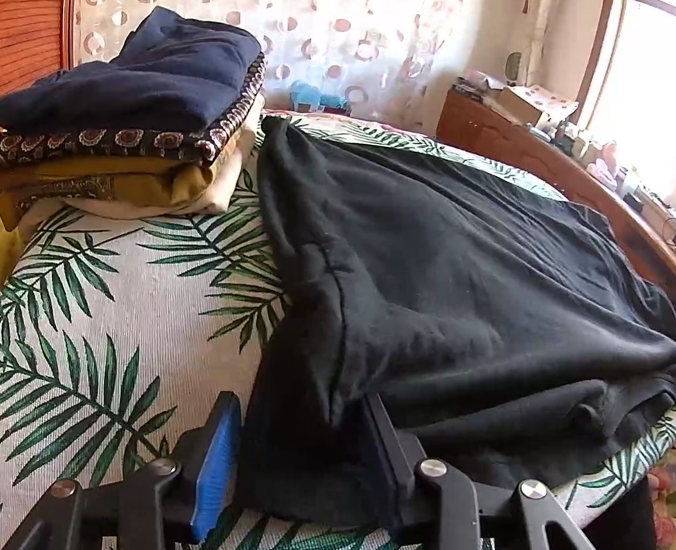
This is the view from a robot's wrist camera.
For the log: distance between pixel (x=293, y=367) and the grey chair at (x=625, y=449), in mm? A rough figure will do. I don't see any grey chair in this image.
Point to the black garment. (x=447, y=278)
